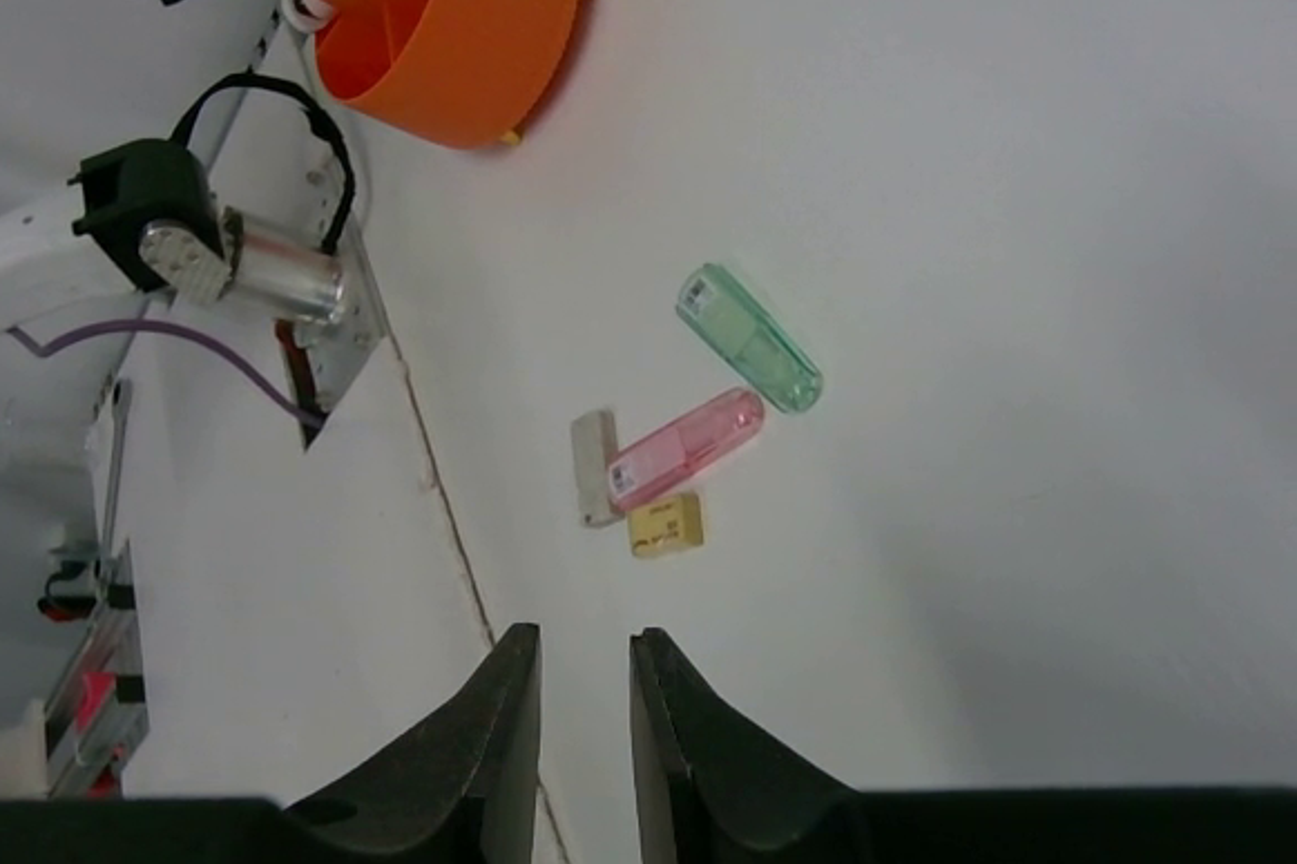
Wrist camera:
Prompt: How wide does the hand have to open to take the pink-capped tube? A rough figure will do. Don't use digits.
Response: twenty-six millimetres

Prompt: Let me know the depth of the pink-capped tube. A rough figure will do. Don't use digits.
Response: three hundred ninety-five millimetres

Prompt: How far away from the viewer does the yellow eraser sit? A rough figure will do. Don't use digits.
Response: three hundred eighty-eight millimetres

